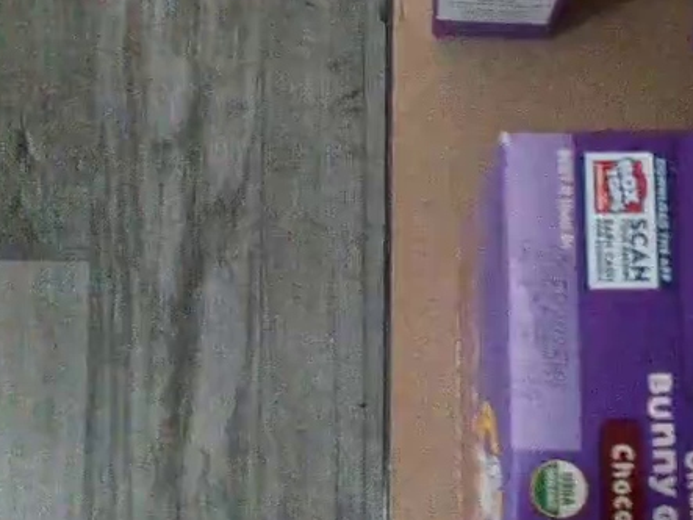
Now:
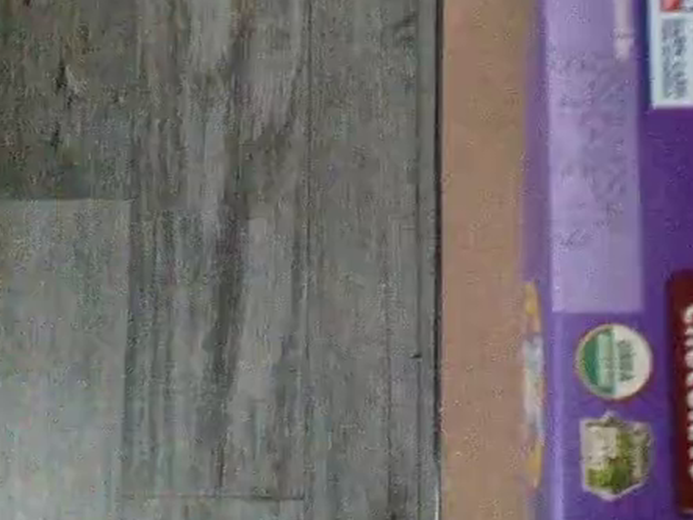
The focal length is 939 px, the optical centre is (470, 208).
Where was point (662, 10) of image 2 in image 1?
[596, 211]
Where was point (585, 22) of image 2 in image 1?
[537, 219]
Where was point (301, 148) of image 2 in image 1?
[254, 211]
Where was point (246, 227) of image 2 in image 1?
[201, 287]
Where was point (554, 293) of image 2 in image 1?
[513, 433]
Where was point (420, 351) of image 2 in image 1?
[366, 401]
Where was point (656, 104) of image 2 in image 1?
[591, 285]
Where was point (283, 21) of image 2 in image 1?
[237, 92]
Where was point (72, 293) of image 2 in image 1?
[33, 350]
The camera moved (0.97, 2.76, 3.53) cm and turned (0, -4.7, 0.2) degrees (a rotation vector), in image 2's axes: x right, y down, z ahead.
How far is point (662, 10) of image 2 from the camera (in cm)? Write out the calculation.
Match in image 1: (596, 211)
Lens distortion: small
Corrected for the turn = (596, 211) rotated by (0, 4.7, -0.2) degrees = (675, 210)
Disparity in y = 210 − 10 = 200 px
Pixels from centre = 210 − 208 = 2 px
Depth = (focal length × move down − pixels from centre × move ahead) / disparity = (939 × 2.76 − 2 × 3.53) / 200 = (2591.64 − 7.06) / 200 = 2584.58 / 200 = 12.9 cm
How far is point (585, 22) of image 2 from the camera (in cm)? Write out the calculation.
Match in image 1: (537, 219)
Lens distortion: small
Corrected for the turn = (537, 219) rotated by (0, 4.7, -0.2) degrees = (615, 219)
Disparity in y = 219 − 22 = 197 px
Pixels from centre = 219 − 208 = 11 px
Depth = (focal length × move down − pixels from centre × move ahead) / disparity = (939 × 2.76 − 11 × 3.53) / 197 = (2591.64 − 38.83) / 197 = 2552.81 / 197 = 13.0 cm
